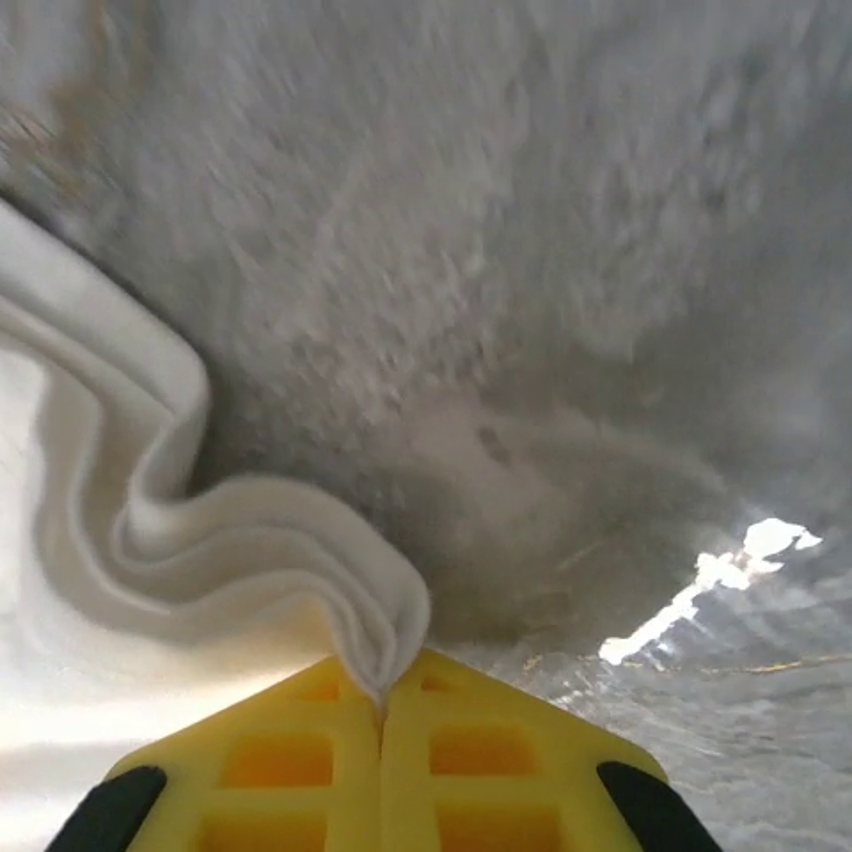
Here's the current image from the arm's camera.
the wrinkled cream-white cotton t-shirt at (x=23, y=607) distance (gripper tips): 2 inches
